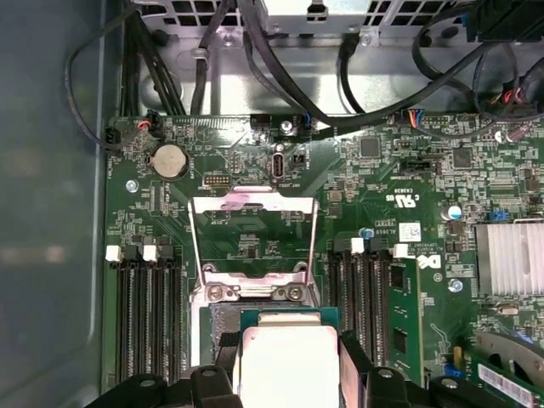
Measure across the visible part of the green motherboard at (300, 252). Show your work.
Real size ≈ 21.5 cm
Edges: (110, 252), (477, 252)
Size in the image = 477 - 110 = 367 px
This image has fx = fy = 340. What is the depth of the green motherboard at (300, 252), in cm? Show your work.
Distance from the camera = focal length * real size / size in the image = 340 * 21.5 / 367 = 19.9 cm
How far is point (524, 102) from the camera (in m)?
0.209
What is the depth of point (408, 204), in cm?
20.7
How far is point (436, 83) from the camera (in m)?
0.197
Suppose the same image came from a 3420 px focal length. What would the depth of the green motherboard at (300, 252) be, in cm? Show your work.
Distance from the camera = focal length * real size / size in the image = 3420 * 21.5 / 367 = 200.4 cm
